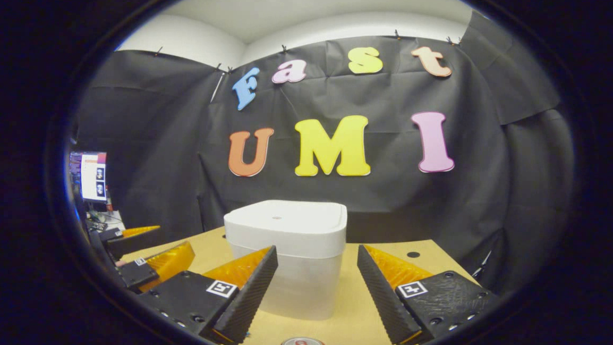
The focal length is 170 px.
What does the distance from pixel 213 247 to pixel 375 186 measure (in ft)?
2.073

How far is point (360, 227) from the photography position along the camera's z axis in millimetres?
559

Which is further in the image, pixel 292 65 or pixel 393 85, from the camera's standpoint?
pixel 292 65

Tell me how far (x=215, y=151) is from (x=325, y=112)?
0.633 m

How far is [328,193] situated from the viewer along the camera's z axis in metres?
0.609

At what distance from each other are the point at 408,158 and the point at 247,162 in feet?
2.232

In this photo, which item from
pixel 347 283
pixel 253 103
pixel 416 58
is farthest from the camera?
pixel 253 103

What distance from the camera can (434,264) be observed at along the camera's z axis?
0.336m

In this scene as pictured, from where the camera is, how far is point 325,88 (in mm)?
588

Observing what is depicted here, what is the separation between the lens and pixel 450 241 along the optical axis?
1.373 ft

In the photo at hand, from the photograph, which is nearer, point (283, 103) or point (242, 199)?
point (283, 103)

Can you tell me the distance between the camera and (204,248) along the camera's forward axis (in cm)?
46.7

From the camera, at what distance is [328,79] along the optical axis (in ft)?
1.899

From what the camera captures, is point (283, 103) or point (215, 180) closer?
point (283, 103)

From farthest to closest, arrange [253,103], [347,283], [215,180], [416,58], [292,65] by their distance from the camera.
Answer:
1. [215,180]
2. [253,103]
3. [292,65]
4. [416,58]
5. [347,283]

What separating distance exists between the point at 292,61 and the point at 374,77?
1.344 feet

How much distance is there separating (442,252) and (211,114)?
1336 mm

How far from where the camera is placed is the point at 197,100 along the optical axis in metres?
0.787

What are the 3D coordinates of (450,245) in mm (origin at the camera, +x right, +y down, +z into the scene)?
(550, 327, 411)

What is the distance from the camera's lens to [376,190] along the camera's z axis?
54.6 cm

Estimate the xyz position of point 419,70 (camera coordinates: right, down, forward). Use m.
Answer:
(0.402, -0.427, 0.403)

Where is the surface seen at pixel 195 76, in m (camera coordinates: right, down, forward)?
(-0.761, -0.717, 0.755)

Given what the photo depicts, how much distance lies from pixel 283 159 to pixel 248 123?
0.983ft
